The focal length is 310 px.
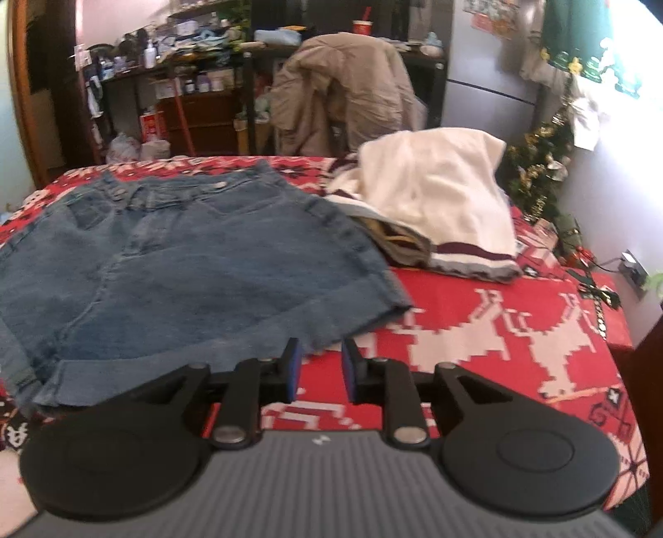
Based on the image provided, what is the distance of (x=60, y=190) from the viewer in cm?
46.8

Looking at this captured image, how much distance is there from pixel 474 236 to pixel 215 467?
0.330m

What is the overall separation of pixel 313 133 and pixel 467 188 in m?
0.862

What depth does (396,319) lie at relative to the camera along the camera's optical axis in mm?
244

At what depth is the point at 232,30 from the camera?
1.322 meters

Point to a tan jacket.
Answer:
(344, 91)

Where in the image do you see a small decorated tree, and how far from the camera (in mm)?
(539,178), 1059 mm

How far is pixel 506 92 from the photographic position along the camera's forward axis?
1.110 meters

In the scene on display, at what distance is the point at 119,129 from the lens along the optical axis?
1.870 meters

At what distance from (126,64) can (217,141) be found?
0.986 m

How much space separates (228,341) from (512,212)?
0.425 meters

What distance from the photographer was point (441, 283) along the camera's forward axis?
0.908ft

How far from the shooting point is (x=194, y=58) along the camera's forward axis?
52.13 inches

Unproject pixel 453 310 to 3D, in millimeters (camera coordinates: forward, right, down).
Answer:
(250, 117, 35)

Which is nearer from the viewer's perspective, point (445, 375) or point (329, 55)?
point (445, 375)

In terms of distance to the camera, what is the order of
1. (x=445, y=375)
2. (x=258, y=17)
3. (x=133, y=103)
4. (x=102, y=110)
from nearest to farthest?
(x=445, y=375)
(x=258, y=17)
(x=102, y=110)
(x=133, y=103)

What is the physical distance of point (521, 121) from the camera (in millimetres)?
1175

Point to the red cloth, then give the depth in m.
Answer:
(497, 331), 0.230 m

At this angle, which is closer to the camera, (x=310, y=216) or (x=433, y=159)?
(x=310, y=216)

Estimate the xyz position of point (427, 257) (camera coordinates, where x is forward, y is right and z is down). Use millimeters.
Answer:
(284, 104, -13)
